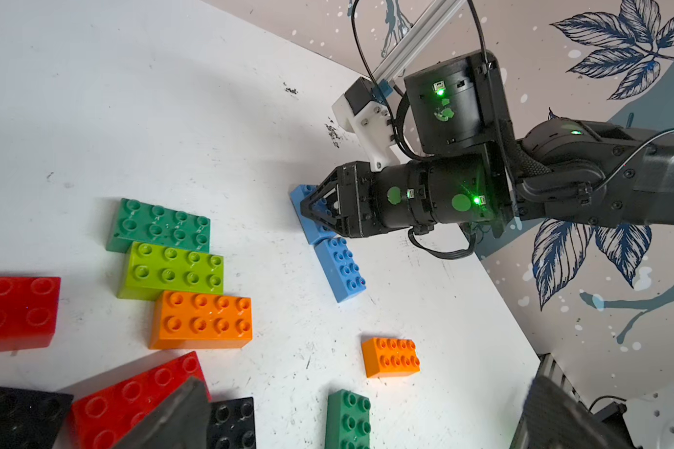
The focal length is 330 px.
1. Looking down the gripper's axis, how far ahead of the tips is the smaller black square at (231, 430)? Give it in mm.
63 mm
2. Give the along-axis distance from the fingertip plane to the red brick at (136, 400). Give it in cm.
5.4 cm
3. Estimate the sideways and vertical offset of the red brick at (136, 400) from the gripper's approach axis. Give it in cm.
12.7 cm to the left; 8.4 cm down
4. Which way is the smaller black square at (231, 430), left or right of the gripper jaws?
left
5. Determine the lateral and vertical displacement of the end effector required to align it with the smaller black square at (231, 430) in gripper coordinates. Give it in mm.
84 mm to the left; 124 mm down
